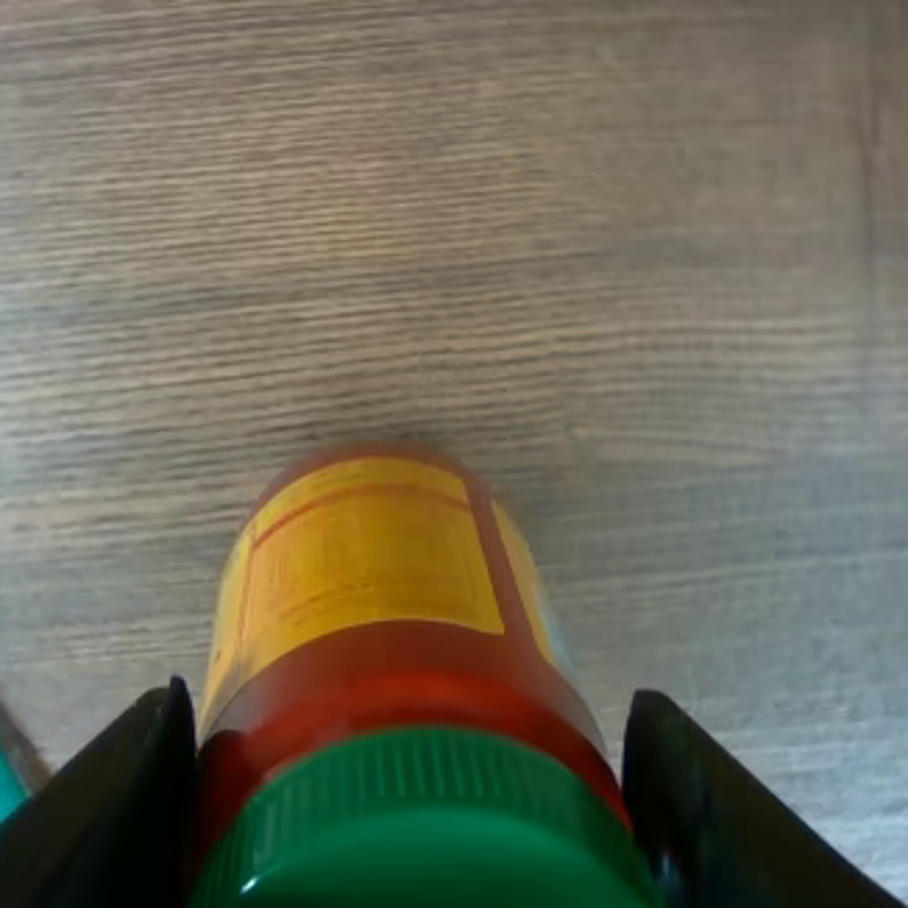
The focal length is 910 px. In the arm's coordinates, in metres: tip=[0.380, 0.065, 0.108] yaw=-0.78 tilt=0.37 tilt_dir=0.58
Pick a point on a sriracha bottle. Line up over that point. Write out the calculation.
Sriracha bottle: at (374, 600)
Going straight down, the gripper lands at: (407, 736)
Offset right in the picture ~ -0.003 m
Offset up in the picture ~ 0.013 m
Picture right, in the arm's axes = (cos(yaw), sin(yaw)) = (cos(-0.78), sin(-0.78)) = (0.711, -0.703)
Picture up, in the arm's axes = (-sin(yaw), cos(yaw)) = (0.703, 0.711)
Move = offset right * picture right + offset up * picture up = -0.003 * (0.711, -0.703) + 0.013 * (0.703, 0.711) = (0.007, 0.011) m
Target = tip + move = (0.380, 0.065) + (0.007, 0.011) = (0.387, 0.076) m
Length of the move = sqrt(0.007**2 + 0.011**2) = 0.013 m
Already lined up (within 0.02 m)? 0.013 < 0.02, so yes
